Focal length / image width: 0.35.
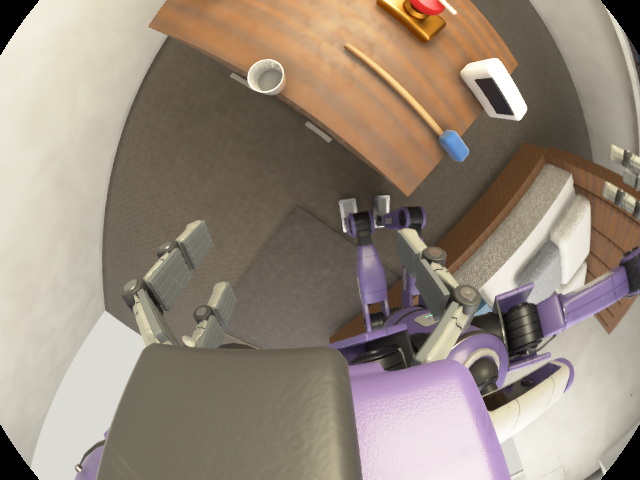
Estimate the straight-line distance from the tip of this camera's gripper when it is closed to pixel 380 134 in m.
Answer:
0.34

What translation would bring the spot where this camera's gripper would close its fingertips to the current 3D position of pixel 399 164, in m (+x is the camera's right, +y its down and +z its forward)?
(0.171, -0.163, 0.260)

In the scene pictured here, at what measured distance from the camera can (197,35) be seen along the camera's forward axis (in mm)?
254

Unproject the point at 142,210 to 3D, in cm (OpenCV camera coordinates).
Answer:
(-125.7, -20.9, 121.7)

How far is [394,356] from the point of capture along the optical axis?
329 mm

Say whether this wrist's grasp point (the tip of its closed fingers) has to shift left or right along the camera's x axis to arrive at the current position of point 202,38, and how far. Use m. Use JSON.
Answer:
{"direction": "left", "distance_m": 0.218}

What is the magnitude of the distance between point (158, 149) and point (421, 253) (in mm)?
1498

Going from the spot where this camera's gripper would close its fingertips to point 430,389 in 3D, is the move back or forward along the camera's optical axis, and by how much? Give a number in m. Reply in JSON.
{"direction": "back", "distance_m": 0.121}

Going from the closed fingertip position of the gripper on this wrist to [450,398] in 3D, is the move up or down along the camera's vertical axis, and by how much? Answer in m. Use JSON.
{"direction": "down", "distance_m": 0.020}

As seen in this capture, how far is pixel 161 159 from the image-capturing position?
41.95 inches

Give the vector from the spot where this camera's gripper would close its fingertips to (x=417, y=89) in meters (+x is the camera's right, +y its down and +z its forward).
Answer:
(0.199, -0.302, 0.181)

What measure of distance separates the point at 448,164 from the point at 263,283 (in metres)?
1.47

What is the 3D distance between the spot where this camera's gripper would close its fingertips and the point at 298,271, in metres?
1.35

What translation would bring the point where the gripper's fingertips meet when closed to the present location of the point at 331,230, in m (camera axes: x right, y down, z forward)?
(0.079, -0.067, 1.189)

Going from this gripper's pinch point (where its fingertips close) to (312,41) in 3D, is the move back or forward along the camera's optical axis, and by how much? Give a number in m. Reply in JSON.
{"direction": "forward", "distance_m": 0.135}

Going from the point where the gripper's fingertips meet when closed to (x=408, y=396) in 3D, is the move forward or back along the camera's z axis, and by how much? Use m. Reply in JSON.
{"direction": "back", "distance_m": 0.121}

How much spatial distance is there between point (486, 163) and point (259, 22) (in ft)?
5.01

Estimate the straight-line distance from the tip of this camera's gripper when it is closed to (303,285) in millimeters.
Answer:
1436

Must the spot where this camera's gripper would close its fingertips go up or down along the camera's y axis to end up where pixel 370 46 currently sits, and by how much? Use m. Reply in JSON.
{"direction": "up", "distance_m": 0.367}

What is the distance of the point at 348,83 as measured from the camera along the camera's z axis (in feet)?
1.09
